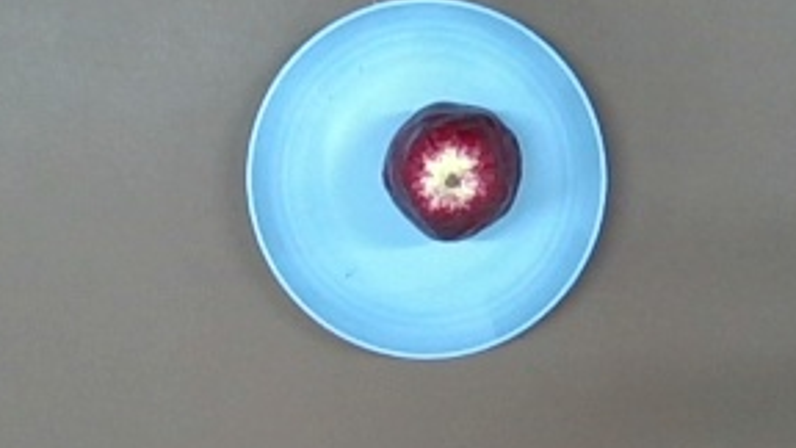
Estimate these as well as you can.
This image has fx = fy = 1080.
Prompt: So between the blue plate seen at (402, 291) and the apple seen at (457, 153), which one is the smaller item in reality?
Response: the apple

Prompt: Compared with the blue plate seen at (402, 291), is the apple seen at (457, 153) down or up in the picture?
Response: up

